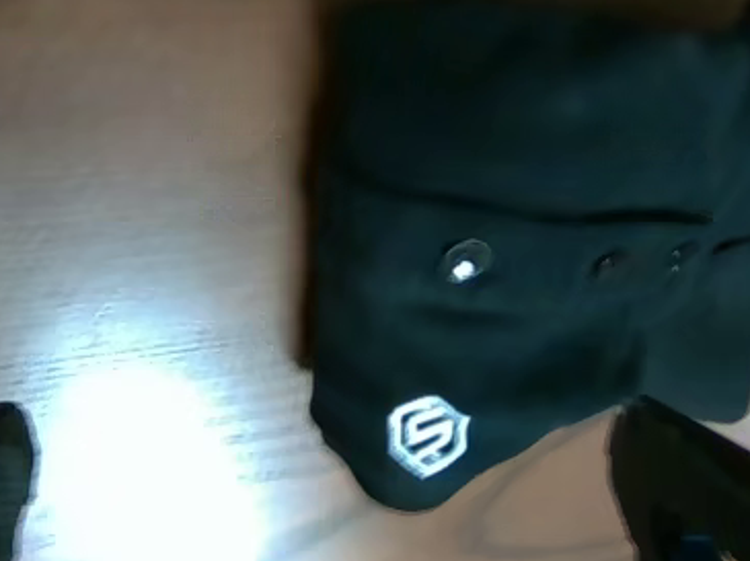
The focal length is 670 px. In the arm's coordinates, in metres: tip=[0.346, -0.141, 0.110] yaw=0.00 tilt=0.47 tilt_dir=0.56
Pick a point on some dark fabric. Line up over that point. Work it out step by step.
Dark fabric: pixel (586, 138)
Going straight down, the gripper lands at: (166, 230)
Offset right in the picture ≈ 0.113 m
Offset up in the picture ≈ 0.030 m
Picture right, in the arm's axes = (cos(yaw), sin(yaw)) = (cos(0.00), sin(0.00)) = (1.000, 0.000)
Picture up, in the arm's axes = (-sin(yaw), cos(yaw)) = (0.000, 1.000)
Move = offset right × picture right + offset up × picture up = 0.113 × (1.000, 0.000) + 0.030 × (0.000, 1.000) = (0.113, 0.030) m
Goal = tip + move = (0.346, -0.141) + (0.113, 0.030) = (0.459, -0.111) m
Length of the move = √(0.113² + 0.030²) = 0.117 m
Lined up already (within 0.02 m)? 0.117 ≥ 0.02, so no
